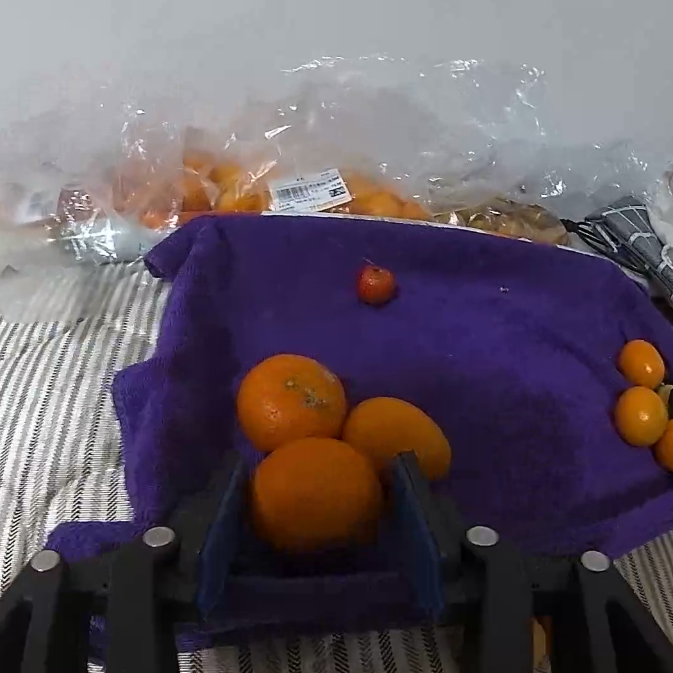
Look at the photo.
From this photo, how wide is the tiny red fruit at (377, 284)?
Answer: about 2.2 centimeters
What distance is the tiny red fruit at (377, 284) from the camera at?
Answer: about 21.7 centimeters
Distance from camera: which is greater, the big orange at (288, 397) or the purple towel at (502, 336)?
Answer: the purple towel
What's the straight distance from the tiny red fruit at (377, 284) over to the purple towel at (502, 336)?
Answer: about 8.2 centimeters
